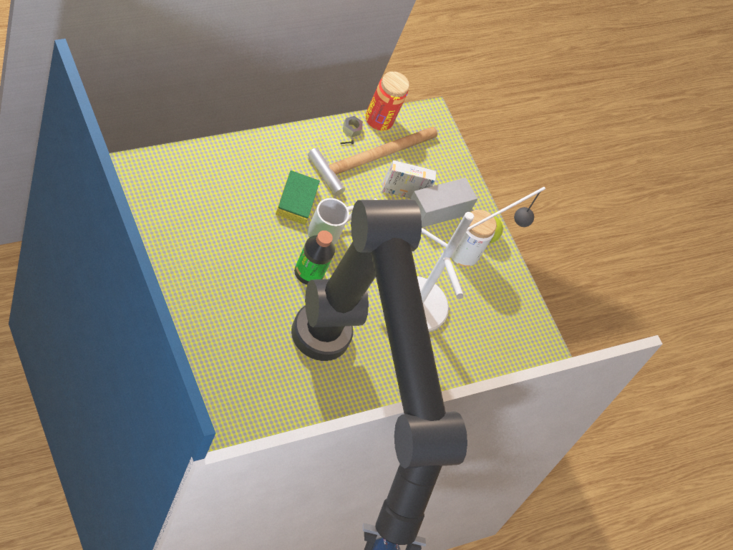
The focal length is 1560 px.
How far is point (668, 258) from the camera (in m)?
4.31
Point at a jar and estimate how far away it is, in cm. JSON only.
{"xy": [474, 240], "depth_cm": 318.0}
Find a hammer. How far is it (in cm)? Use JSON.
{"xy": [364, 157], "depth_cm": 331.5}
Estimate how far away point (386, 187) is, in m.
3.30
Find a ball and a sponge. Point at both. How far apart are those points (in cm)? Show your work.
Ball: at (524, 217), depth ~ 306.0 cm
Sponge: at (298, 198), depth ~ 320.5 cm
Difference across the image ~ 45.3 cm
Depth difference = 320.5 - 306.0 = 14.5 cm
Straight-line distance = sqrt(difference across the image**2 + depth difference**2) = sqrt(45.3**2 + 14.5**2) = 47.6 cm
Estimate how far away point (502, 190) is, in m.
4.27
